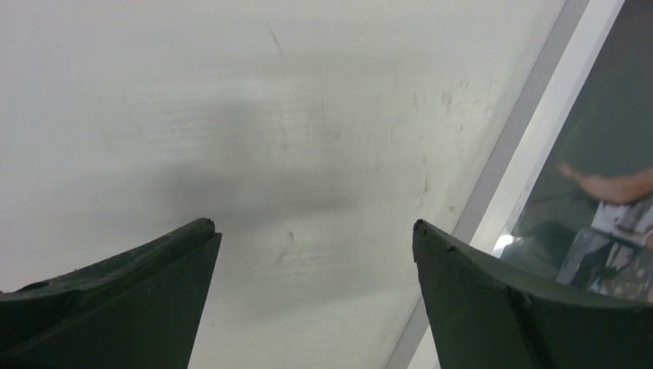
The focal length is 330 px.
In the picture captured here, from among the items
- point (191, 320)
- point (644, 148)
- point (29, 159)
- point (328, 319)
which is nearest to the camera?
point (191, 320)

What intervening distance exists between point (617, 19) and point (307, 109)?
0.24 metres

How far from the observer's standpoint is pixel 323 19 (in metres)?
0.19

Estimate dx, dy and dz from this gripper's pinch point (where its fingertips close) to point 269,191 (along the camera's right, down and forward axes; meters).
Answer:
(-0.028, -0.016, 0.052)

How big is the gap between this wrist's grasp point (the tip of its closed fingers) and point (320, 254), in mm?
71

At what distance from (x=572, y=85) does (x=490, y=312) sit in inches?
9.07

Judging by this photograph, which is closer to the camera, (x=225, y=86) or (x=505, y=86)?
(x=225, y=86)

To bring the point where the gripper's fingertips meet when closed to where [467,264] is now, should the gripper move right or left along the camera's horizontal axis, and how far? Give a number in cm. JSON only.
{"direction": "right", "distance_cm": 4.5}

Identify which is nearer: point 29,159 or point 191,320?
point 191,320

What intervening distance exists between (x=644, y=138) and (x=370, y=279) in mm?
248

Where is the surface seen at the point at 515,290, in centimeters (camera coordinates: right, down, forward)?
(4.2, 2.2, 7.3)

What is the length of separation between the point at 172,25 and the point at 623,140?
0.33 m

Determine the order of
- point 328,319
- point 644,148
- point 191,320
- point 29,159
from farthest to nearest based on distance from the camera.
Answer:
point 644,148 → point 328,319 → point 29,159 → point 191,320

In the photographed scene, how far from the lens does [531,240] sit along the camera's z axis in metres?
0.25

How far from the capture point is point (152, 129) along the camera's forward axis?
18.1 centimetres

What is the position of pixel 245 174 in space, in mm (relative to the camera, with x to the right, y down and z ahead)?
(-47, -9, 196)

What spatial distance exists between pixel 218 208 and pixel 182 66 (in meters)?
0.08

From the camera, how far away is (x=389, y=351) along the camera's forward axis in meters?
0.24

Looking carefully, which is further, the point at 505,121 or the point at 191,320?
the point at 505,121

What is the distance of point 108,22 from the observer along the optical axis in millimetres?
169

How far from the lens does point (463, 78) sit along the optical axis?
8.74 inches

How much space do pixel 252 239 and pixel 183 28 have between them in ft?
0.41

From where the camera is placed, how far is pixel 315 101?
7.86 inches

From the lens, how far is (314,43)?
194 mm

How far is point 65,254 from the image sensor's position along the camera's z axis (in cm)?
18.0

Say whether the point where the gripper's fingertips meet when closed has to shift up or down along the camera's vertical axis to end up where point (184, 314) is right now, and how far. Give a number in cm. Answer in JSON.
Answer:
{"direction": "down", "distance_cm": 2.7}

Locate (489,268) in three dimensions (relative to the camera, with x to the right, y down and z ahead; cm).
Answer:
(4.4, 2.2, 8.9)
